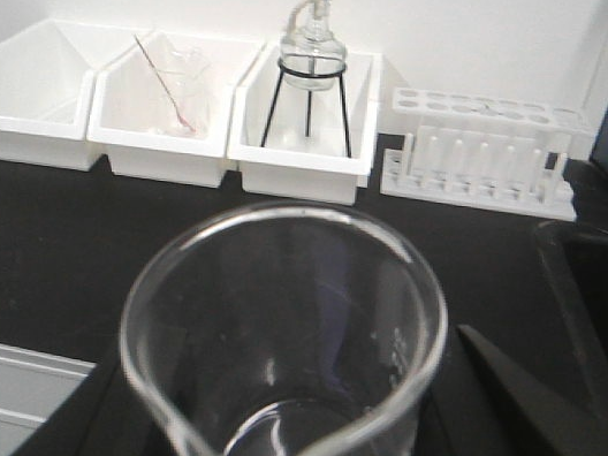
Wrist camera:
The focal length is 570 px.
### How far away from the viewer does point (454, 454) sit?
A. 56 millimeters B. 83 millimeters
B

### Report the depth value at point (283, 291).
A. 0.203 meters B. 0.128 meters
B

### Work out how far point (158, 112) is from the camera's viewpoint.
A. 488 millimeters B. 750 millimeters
B

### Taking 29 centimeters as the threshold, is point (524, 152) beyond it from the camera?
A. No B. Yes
B

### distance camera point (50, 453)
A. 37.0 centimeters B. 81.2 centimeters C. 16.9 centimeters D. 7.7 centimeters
D

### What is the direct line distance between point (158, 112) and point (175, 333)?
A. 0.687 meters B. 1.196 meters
A

